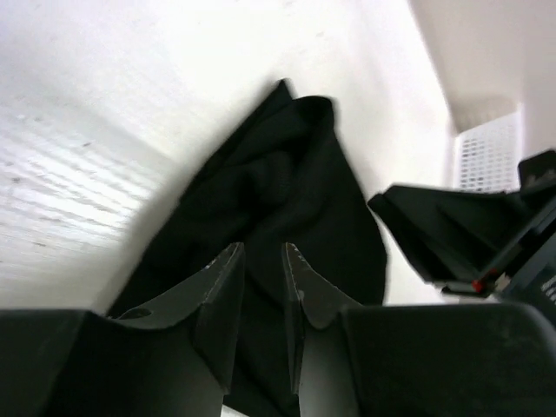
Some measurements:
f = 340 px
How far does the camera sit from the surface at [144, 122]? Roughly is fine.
Somewhere near 6 inches.
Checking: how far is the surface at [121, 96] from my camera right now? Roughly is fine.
That's 6 inches.
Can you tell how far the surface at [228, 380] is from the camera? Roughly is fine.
I'd estimate 5 inches.
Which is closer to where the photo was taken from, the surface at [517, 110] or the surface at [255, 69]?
The surface at [255, 69] is nearer.
